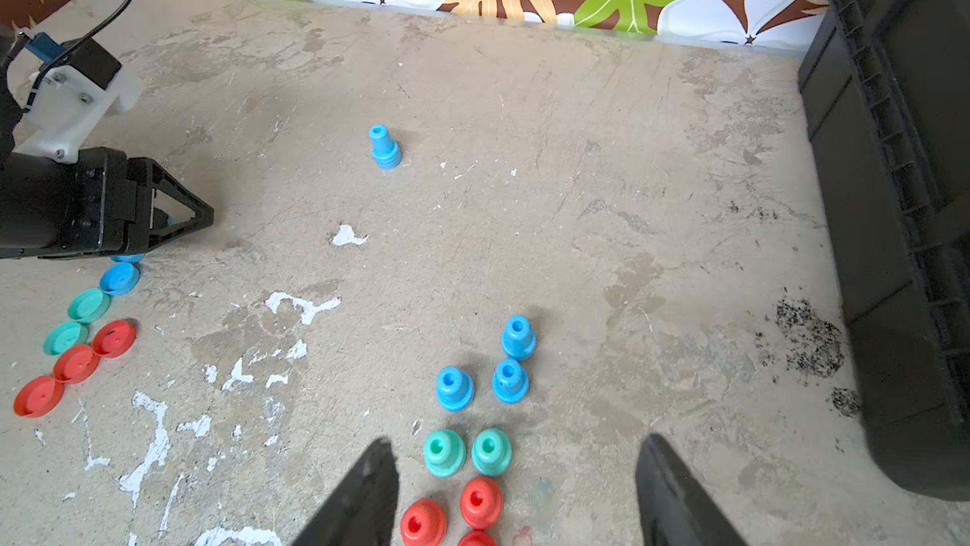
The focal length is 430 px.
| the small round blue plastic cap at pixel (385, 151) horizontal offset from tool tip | 0.13 metres to the left |
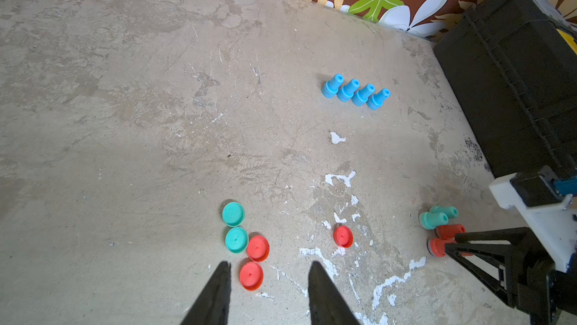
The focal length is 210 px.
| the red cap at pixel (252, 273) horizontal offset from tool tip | 0.02 metres to the left |
